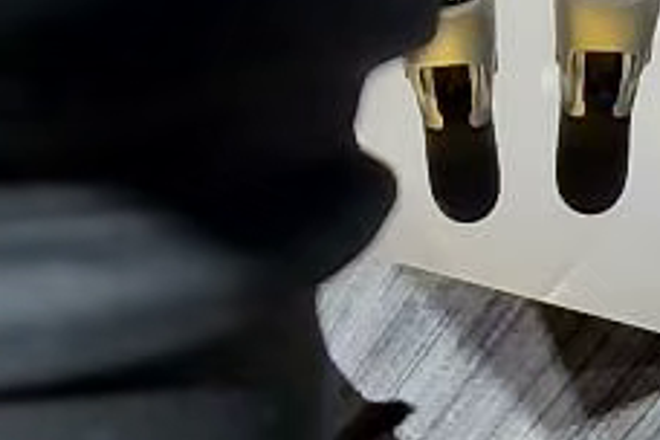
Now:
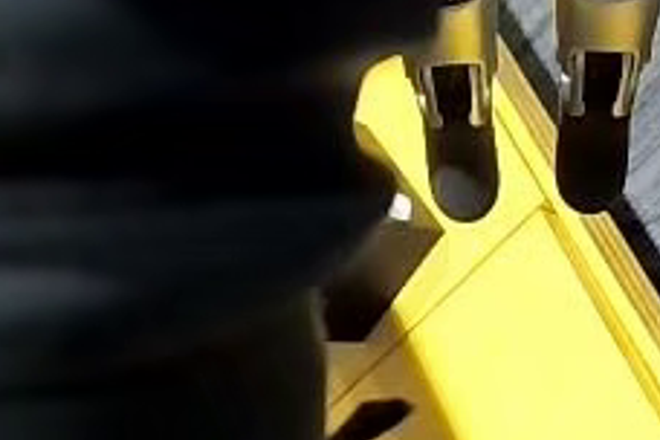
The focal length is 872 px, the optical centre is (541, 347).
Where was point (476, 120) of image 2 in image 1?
on the gripper
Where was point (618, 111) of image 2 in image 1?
on the gripper
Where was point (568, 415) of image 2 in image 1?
out of view
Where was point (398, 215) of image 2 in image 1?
out of view
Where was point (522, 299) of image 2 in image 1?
out of view
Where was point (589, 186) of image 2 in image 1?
on the gripper
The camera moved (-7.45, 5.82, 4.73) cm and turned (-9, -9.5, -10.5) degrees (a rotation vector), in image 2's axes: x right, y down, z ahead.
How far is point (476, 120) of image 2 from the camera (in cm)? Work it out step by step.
Same point in image 1: it moves with the camera, so can't triangulate
Depth ~ 15.3 cm
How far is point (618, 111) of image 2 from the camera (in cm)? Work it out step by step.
Same point in image 1: it moves with the camera, so can't triangulate
Depth ~ 15.9 cm
